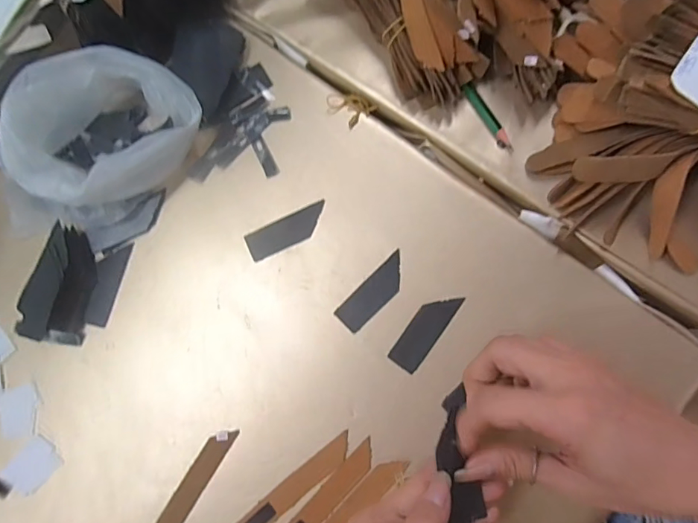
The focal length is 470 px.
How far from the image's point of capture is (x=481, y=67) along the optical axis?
1.112 ft

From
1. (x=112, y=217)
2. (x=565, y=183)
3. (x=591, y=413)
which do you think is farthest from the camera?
(x=112, y=217)

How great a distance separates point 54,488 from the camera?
352 mm

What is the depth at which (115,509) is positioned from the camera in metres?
0.340

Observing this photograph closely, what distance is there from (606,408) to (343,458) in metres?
0.180

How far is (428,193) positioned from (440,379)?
136 millimetres

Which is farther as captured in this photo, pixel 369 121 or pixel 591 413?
pixel 369 121

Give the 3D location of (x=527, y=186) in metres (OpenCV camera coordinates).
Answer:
(0.131, -0.055, 0.343)

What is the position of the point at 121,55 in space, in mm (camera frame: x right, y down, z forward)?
(-156, -141, 336)

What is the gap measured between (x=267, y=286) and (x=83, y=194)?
0.138 m

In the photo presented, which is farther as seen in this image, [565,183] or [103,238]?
[103,238]

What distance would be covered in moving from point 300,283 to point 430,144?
143 mm

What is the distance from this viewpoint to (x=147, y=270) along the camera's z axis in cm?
36.7

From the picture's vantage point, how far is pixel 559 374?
9.30 inches

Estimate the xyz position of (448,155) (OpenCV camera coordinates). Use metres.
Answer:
(0.075, -0.080, 0.357)

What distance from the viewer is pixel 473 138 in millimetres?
353

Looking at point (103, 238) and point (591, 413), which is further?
point (103, 238)

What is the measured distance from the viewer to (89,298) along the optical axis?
1.198ft

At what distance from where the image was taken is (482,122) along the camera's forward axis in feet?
1.154

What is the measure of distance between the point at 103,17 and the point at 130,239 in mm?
155

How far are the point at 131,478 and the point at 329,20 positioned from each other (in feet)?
1.229

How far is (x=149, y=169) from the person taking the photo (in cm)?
35.1

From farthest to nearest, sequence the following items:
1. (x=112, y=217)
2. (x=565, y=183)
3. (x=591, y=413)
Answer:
(x=112, y=217), (x=565, y=183), (x=591, y=413)
